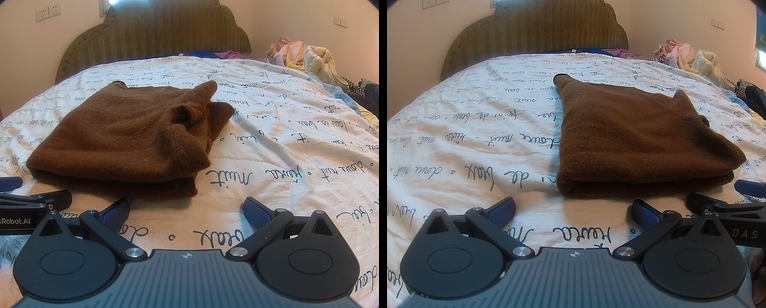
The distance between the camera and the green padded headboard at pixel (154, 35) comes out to 1.091 metres.
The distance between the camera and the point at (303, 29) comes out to 1.287 metres.
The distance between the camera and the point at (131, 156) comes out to 0.150 metres.
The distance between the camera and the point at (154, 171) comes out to 0.130 metres.
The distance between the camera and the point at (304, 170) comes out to 0.163 metres.
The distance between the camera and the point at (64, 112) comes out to 0.309 metres.
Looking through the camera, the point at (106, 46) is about 0.919 metres away.
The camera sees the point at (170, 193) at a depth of 0.145 metres.
